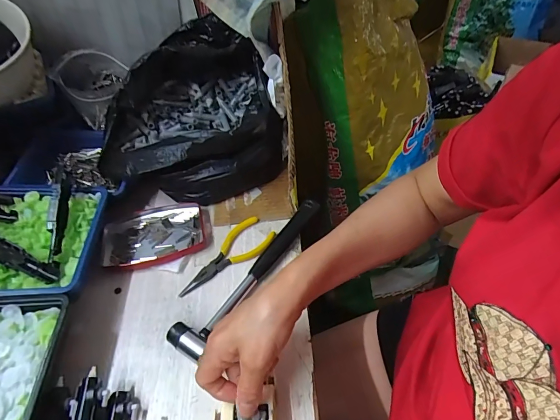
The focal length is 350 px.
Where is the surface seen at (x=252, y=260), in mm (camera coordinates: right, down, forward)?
(-33, 61, 427)

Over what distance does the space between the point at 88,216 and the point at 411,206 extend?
36.1 cm

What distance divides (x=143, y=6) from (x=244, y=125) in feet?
0.801

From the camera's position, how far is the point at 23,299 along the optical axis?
13.83 inches

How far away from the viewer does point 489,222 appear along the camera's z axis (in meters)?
0.252

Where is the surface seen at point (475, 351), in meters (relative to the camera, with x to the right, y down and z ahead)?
(0.132, 0.096, 0.232)

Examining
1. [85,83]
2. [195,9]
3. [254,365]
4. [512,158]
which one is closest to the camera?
[512,158]

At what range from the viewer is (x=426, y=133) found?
2.310 feet

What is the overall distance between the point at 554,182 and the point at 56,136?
1.906ft

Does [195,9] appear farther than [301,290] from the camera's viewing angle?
Yes

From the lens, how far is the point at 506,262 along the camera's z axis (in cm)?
22.1

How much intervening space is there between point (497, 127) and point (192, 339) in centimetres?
31.9

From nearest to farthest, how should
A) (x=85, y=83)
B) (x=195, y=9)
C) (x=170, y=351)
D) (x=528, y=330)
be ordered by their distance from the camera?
(x=528, y=330)
(x=170, y=351)
(x=195, y=9)
(x=85, y=83)

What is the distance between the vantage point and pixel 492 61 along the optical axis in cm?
124.6

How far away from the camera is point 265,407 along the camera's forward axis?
11.90 inches

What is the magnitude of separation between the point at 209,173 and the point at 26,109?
0.860ft

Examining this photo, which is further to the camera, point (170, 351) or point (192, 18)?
point (192, 18)

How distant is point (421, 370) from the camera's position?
33.7cm

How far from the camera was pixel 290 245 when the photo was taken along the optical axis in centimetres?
43.4

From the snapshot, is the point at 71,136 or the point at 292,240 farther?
the point at 71,136

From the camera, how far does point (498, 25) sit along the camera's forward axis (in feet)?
4.754

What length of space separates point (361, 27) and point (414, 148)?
0.272 m

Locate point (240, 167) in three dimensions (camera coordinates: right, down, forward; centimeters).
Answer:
(-5.2, -5.5, 47.0)
